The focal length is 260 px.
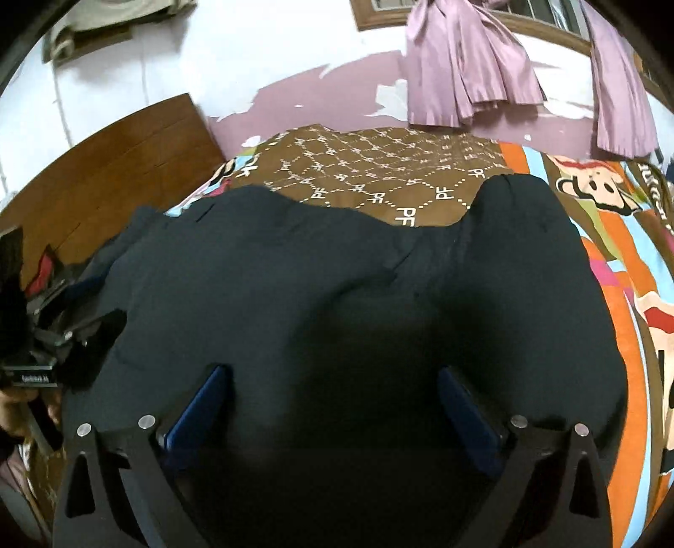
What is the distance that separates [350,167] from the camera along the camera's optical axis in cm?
59.3

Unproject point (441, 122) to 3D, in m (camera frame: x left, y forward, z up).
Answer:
(-0.363, 0.680, 0.575)

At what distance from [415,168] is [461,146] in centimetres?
19.2

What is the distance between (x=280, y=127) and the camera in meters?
0.980

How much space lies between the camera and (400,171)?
0.484 metres

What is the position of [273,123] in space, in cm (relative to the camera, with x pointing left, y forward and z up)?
(27.5, 97.4, 77.0)

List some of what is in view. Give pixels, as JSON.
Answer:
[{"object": "headboard", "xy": [105, 177]}, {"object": "garment", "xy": [337, 295]}, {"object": "curtains", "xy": [464, 76]}]

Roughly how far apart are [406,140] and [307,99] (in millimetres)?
501

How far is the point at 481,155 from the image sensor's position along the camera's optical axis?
38.2 centimetres

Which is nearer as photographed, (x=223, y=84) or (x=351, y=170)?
(x=351, y=170)

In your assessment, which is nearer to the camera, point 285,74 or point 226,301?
point 226,301

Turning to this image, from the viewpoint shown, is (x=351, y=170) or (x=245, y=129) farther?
(x=245, y=129)

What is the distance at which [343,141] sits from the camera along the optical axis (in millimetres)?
715

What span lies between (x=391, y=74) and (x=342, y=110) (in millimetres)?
254

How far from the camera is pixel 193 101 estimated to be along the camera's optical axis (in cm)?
93.5

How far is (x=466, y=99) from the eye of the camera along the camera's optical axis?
21.52 inches

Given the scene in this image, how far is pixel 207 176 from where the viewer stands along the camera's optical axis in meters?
1.083

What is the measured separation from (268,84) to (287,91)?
0.101 meters
